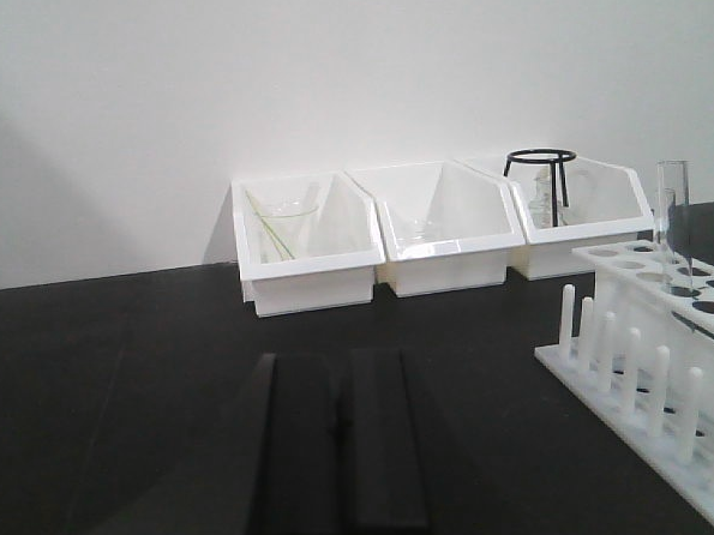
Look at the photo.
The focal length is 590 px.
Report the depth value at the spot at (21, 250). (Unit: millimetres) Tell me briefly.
Estimated at 761 mm.
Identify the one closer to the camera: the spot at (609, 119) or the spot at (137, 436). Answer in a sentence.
The spot at (137, 436) is closer to the camera.
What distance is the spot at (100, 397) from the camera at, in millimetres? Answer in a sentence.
The depth is 508 mm.
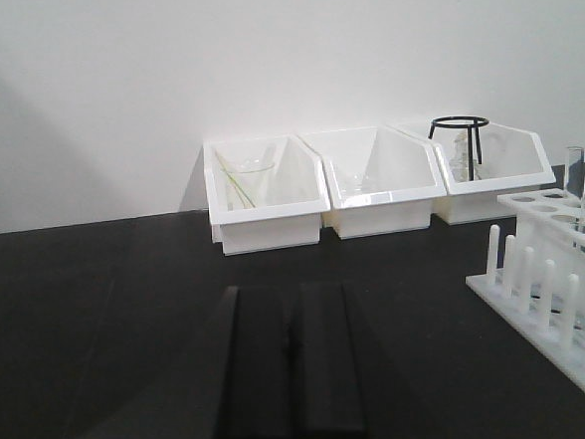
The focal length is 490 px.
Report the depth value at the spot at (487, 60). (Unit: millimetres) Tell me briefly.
Estimated at 842 mm.
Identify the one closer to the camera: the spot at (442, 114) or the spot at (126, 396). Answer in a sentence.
The spot at (126, 396) is closer to the camera.
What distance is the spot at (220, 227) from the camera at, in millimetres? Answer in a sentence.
The depth is 618 mm.
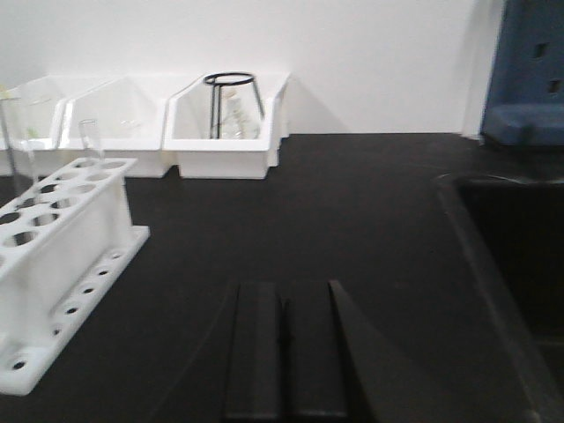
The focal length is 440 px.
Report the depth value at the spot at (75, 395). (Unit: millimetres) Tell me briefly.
Estimated at 315 mm.
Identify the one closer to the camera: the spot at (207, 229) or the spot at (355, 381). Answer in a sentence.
The spot at (355, 381) is closer to the camera.
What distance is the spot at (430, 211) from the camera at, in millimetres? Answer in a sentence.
The depth is 537 mm.
